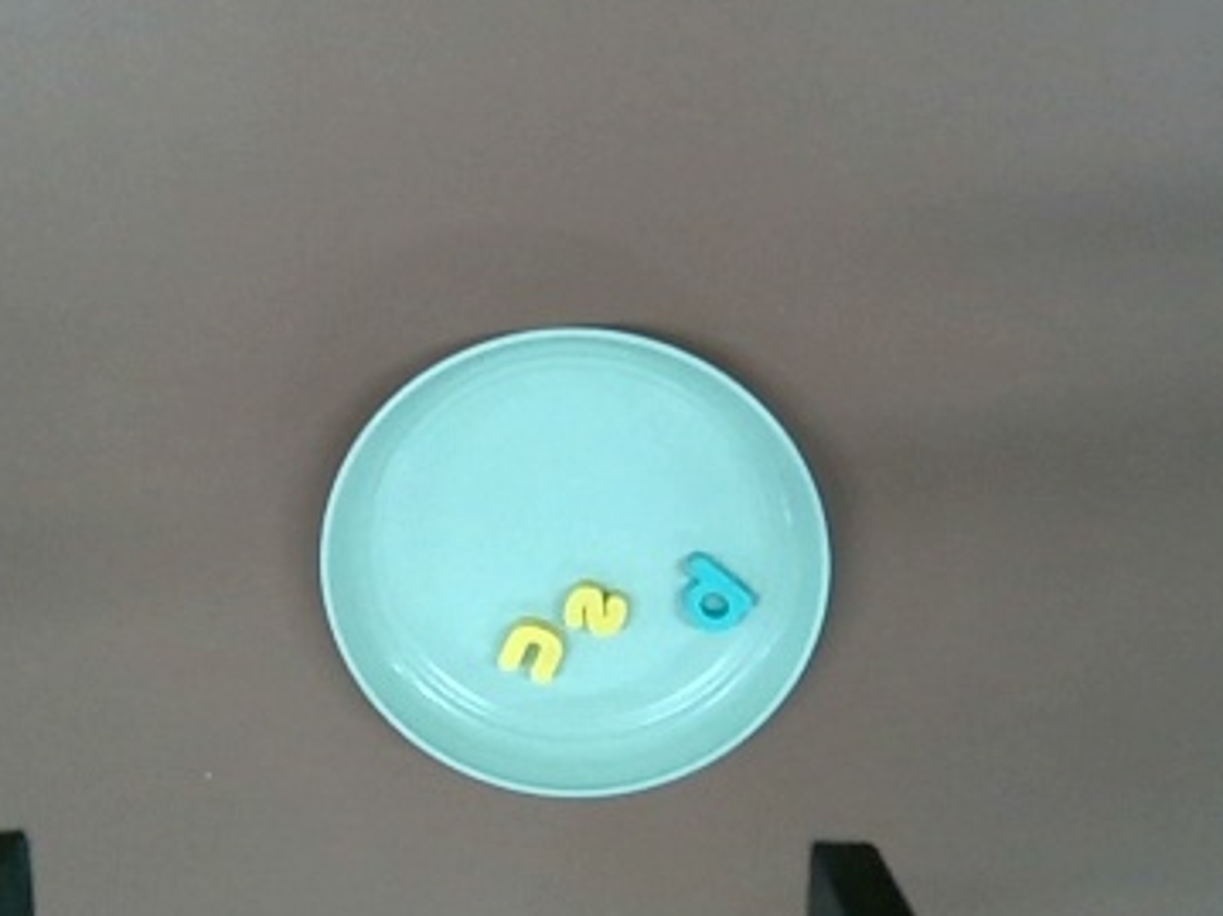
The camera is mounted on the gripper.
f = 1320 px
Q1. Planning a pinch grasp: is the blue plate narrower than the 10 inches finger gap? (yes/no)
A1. yes

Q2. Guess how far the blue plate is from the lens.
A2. ~20.6 inches

